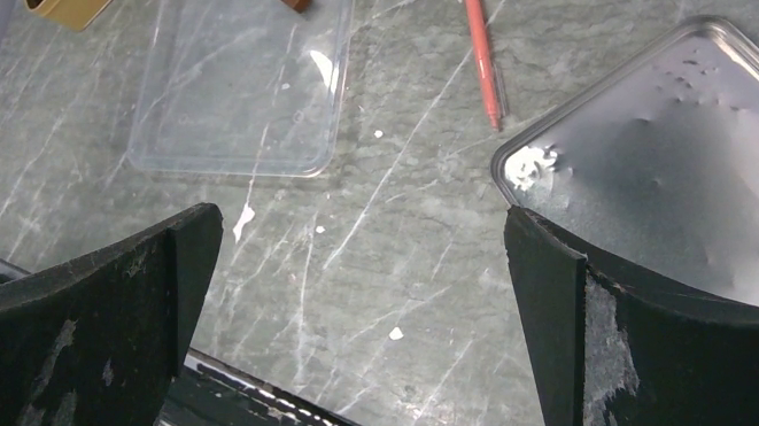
<question>left or right of the gripper, the metal tray near (691, 164)?</question>
<answer>Right.</answer>
<question>How far in front of the end effector tip, along its axis, is the metal tray near (691, 164)?</question>
<answer>12.1 centimeters.</answer>
